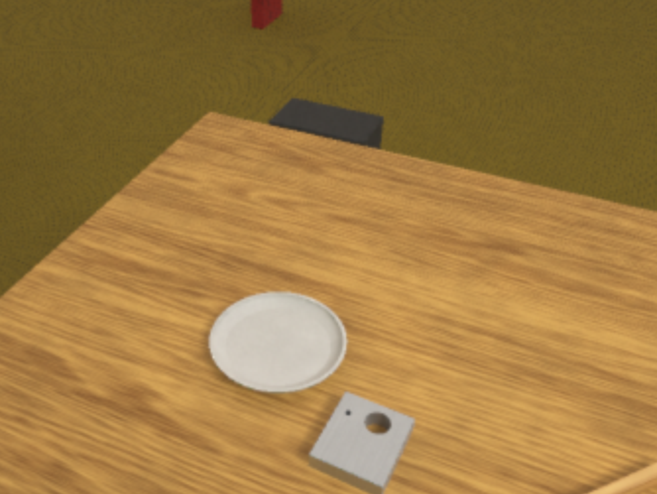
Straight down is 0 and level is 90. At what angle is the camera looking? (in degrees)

51°

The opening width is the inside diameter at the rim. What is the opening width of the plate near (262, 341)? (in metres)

0.130 metres

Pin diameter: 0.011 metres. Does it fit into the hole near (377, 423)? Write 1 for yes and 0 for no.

1

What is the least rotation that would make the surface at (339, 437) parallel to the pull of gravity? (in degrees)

90°

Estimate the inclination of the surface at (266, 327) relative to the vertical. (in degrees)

90°

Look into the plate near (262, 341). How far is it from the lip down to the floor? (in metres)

0.010 metres

